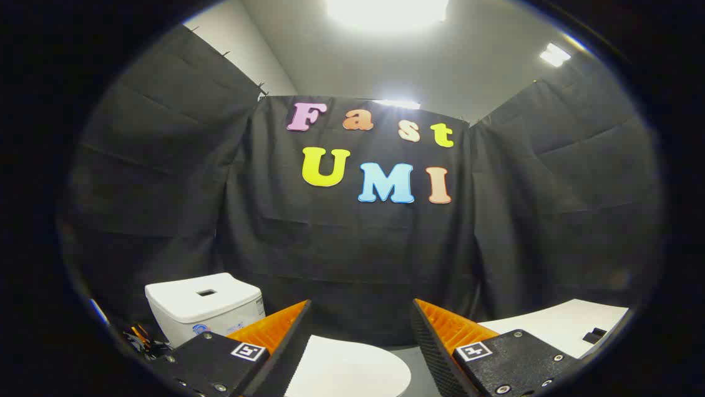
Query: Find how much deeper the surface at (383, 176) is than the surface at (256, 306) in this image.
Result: Estimated 0.91 m.
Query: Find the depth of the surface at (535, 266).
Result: About 0.64 m from the camera.
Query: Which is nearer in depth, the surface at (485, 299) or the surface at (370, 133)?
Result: The surface at (485, 299) is closer to the camera.
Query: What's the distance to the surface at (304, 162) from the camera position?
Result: That's 1.39 m.
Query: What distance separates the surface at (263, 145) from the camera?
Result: Looks like 1.32 m.
